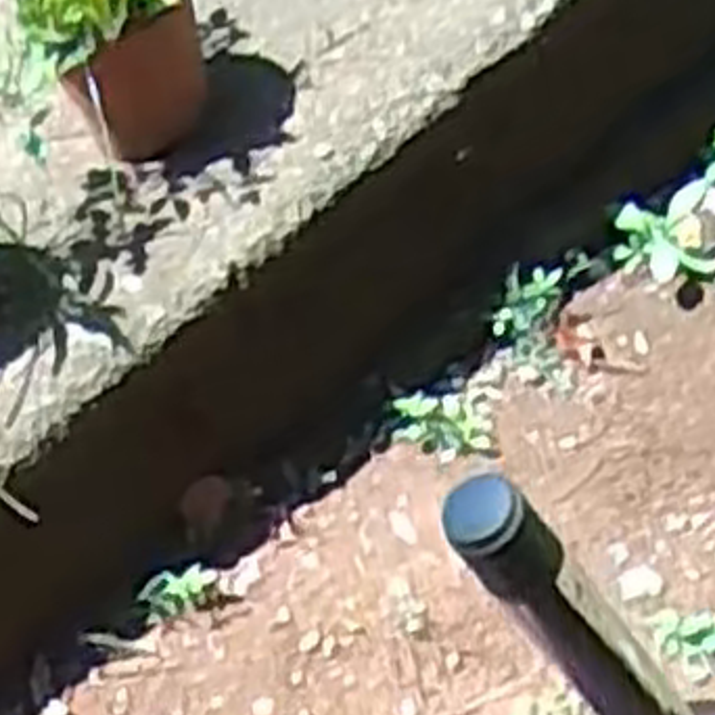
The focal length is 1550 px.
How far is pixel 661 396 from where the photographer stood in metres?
1.638

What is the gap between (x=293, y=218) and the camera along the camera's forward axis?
1493 millimetres

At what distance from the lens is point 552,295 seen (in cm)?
169.9

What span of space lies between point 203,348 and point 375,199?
23.0 centimetres

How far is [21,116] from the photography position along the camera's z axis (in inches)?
58.70

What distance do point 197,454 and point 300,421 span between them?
0.118 meters

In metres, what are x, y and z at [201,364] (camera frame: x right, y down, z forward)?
(-0.149, 0.007, 1.480)

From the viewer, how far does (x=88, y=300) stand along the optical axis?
1.453 metres

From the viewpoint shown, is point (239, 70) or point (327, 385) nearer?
point (327, 385)

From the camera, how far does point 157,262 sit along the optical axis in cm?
146.4

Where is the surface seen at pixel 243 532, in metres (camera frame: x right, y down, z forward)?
(-0.114, 0.173, 1.556)

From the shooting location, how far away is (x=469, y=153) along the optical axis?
1.610 m

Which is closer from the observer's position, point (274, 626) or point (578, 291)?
point (274, 626)

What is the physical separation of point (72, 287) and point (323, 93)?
346mm

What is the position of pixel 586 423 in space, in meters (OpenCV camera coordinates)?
(0.235, 0.067, 1.623)

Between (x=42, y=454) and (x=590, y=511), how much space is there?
0.534 metres

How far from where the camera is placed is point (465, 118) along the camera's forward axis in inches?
62.70

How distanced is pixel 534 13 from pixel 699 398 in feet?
1.431

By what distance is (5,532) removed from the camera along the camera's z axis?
135.8cm

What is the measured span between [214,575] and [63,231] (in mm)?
373
